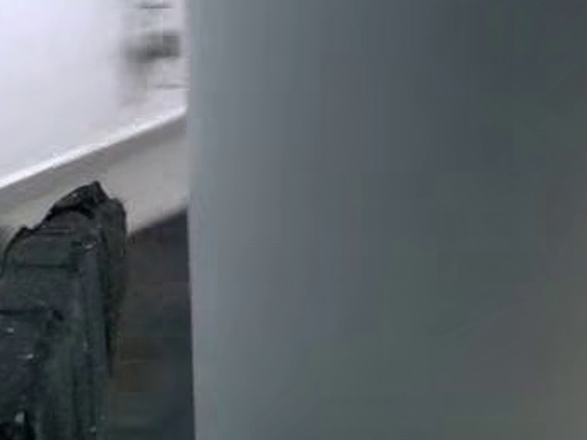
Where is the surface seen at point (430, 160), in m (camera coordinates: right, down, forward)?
(0.009, -0.004, 0.048)

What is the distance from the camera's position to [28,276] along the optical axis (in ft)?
0.244

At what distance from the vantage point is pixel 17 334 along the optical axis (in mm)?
67

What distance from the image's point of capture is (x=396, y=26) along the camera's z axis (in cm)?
4.3

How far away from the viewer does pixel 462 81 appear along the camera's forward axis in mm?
44

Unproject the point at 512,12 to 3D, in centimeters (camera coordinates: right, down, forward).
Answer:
(1.3, -1.3, 4.2)

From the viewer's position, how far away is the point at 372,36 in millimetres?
44

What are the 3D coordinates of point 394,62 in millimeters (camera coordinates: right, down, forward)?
(6, -10, 45)

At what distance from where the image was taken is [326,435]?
6.4cm

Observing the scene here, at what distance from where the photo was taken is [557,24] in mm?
42

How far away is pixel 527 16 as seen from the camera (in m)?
0.042

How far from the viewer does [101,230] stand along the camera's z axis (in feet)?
0.288
